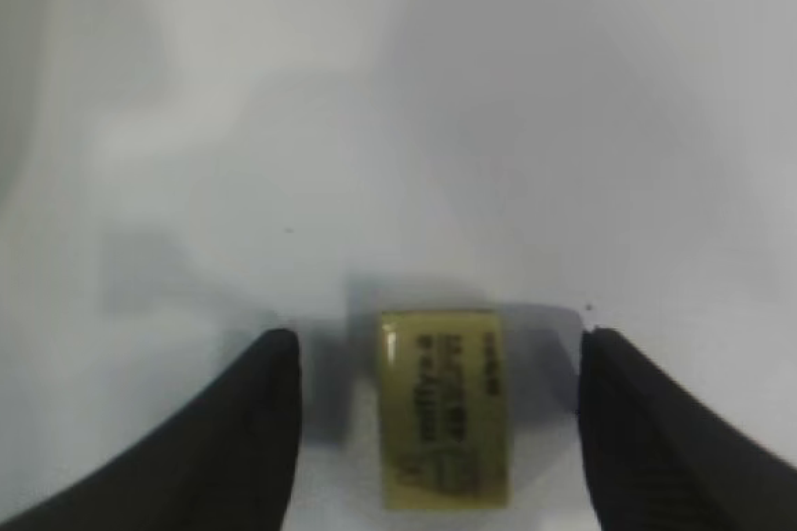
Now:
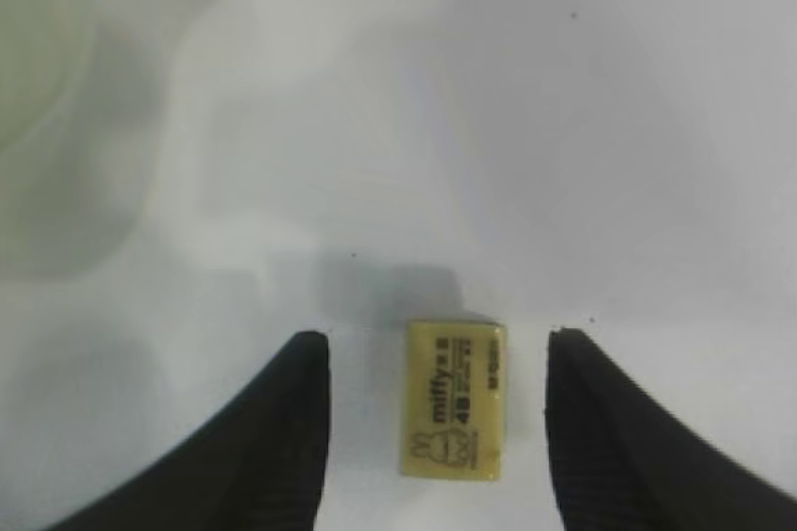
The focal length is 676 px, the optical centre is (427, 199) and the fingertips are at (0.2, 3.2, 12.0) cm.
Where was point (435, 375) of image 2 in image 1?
[420, 382]
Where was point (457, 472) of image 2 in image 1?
[456, 501]
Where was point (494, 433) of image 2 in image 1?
[499, 449]
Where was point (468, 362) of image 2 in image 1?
[458, 363]
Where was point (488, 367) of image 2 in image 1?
[485, 368]
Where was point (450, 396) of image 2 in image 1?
[440, 407]
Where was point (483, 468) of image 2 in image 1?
[488, 493]
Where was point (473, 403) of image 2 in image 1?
[470, 414]
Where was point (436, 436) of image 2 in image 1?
[427, 458]
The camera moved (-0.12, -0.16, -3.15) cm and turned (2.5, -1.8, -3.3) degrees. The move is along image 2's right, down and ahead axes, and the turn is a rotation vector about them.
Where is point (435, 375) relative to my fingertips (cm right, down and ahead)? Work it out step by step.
Same point in image 1: (420, 382)
Lens distortion: small
With the camera's turn undone = (420, 382) rotated by (-2.5, 1.8, 3.3) degrees = (430, 414)
Parallax in y = 414 - 375 = 39 px
Pixels from centre = 414 - 199 = 215 px
Depth = (focal length * move down - pixels from centre * move ahead) / parallax = (676 * (-0.16) - 215 * (-3.15)) / 39 = (-108.16 - (-677.25)) / 39 = 569.09 / 39 = 14.6 cm
Right of the camera = (x - centre x) * depth / focal length = (435 - 427) * 14.6 / 676 = 0.2 cm
Down from the camera = (y - centre y) * depth / focal length = (375 - 199) * 14.6 / 676 = 3.8 cm
From the fingertips = (right, down, depth) - fingertips = (0.2, 3.8, 14.6) - (0.2, 3.2, 12.0) = (0.0, 0.6, 2.6) cm
Between the fingers? no
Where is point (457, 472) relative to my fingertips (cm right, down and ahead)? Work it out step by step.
Same point in image 1: (456, 501)
Lens distortion: small
With the camera's turn undone = (456, 501) rotated by (-2.5, 1.8, 3.3) degrees = (459, 539)
Parallax in y = 539 - 472 = 67 px
Pixels from centre = 539 - 199 = 340 px
Depth = (focal length * move down - pixels from centre * move ahead) / parallax = (676 * (-0.16) - 340 * (-3.15)) / 67 = (-108.16 - (-1071)) / 67 = 962.84 / 67 = 14.4 cm
Right of the camera = (x - centre x) * depth / focal length = (457 - 427) * 14.4 / 676 = 0.6 cm
Down from the camera = (y - centre y) * depth / focal length = (472 - 199) * 14.4 / 676 = 5.8 cm
From the fingertips = (right, down, depth) - fingertips = (0.6, 5.8, 14.4) - (0.2, 3.2, 12.0) = (0.4, 2.6, 2.4) cm
Between the fingers? no
